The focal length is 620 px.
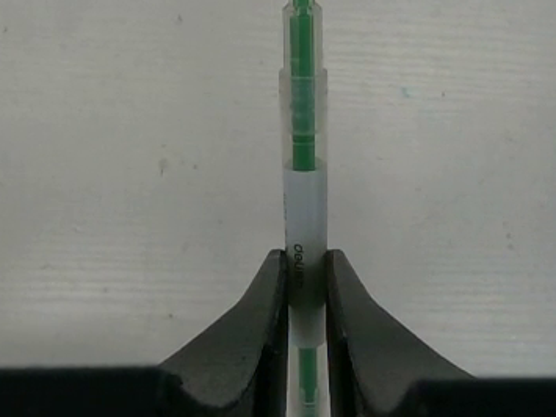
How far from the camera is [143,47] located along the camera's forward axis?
0.272 meters

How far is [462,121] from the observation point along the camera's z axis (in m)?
0.261

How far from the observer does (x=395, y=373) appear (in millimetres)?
79

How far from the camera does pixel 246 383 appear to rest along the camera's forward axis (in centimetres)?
7.7

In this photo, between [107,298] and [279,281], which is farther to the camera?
[107,298]

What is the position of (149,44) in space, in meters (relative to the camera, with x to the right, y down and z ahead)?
(-0.056, -0.072, 0.272)

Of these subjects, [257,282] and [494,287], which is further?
[494,287]

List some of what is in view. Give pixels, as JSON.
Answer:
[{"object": "thin green pen", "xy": [303, 91]}]

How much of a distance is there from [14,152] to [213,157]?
0.091 metres

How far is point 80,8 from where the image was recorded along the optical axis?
10.75 inches

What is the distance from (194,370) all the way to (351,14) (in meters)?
0.211

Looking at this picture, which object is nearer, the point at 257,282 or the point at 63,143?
the point at 257,282

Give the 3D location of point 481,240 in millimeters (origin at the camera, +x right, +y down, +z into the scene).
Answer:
(89, 14, 266)

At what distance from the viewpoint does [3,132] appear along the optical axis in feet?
0.926

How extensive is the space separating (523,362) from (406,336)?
201mm

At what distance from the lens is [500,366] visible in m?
0.271

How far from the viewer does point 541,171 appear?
0.260 metres

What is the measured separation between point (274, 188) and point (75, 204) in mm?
90
